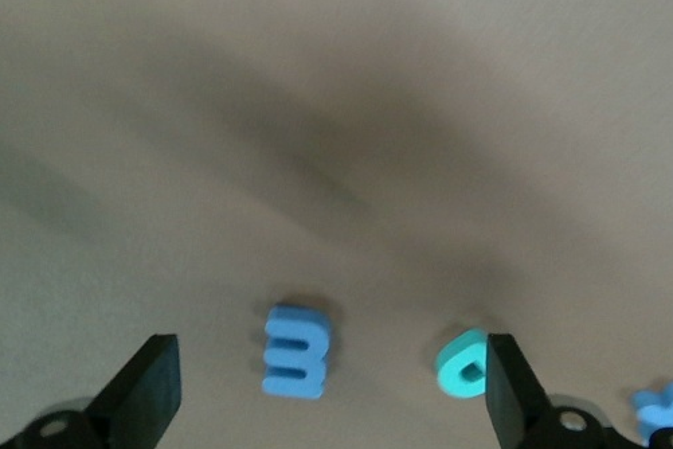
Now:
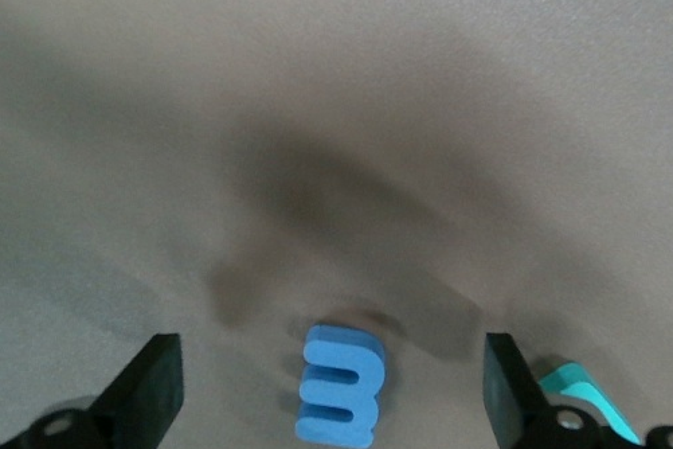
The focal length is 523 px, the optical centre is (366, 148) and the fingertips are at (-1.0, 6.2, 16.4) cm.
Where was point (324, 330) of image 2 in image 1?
[281, 310]
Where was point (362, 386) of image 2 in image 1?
[311, 351]
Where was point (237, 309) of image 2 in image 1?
[211, 296]
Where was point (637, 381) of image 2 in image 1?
[523, 340]
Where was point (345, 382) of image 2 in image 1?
[299, 349]
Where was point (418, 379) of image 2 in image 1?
[356, 345]
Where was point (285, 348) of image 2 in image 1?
[251, 325]
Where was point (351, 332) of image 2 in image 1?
[303, 311]
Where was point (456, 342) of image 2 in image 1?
[384, 316]
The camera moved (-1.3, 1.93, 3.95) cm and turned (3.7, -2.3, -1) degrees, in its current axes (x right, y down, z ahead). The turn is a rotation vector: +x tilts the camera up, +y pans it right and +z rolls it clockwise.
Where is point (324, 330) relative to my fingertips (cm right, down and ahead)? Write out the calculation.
Match in image 1: (281, 310)
Lens distortion: small
With the camera's turn undone = (281, 310) rotated by (-3.7, 2.3, 1) degrees = (298, 345)
Parallax in x = 298 - 324 = -26 px
Pixels from centre = 298 - 366 = -68 px
Depth = (focal length × move right - pixels from centre × move ahead) / parallax = (523 × (-1.3) - (-68) × 3.95) / (-26) = (-679.9 - (-268.6)) / (-26) = -411.3 / (-26) = 15.8 cm
Right of the camera = (x - centre x) × depth / focal length = (324 - 366) × 15.8 / 523 = -1.3 cm
Down from the camera = (y - centre y) × depth / focal length = (330 - 148) × 15.8 / 523 = 5.5 cm
Offset = (right, down, depth) - fingertips = (-1.3, 5.5, 15.8) - (-1.0, 6.2, 16.4) = (-0.3, -0.7, -0.6) cm
Between the fingers? yes
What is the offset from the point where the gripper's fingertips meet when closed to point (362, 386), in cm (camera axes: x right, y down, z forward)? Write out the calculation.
Match in image 1: (311, 351)
Lens distortion: small
With the camera's turn undone = (311, 351) rotated by (-3.7, 2.3, 1) degrees = (327, 389)
Parallax in x = 327 - 362 = -35 px
Pixels from centre = 327 - 366 = -39 px
Depth = (focal length × move right - pixels from centre × move ahead) / parallax = (523 × (-1.3) - (-39) × 3.95) / (-35) = (-679.9 - (-154.05)) / (-35) = -525.85 / (-35) = 15.0 cm
Right of the camera = (x - centre x) × depth / focal length = (362 - 366) × 15.0 / 523 = -0.1 cm
Down from the camera = (y - centre y) × depth / focal length = (386 - 148) × 15.0 / 523 = 6.8 cm
Offset = (right, down, depth) - fingertips = (-0.1, 6.8, 15.0) - (-1.0, 6.2, 16.4) = (0.9, 0.6, -1.4) cm
Between the fingers? yes
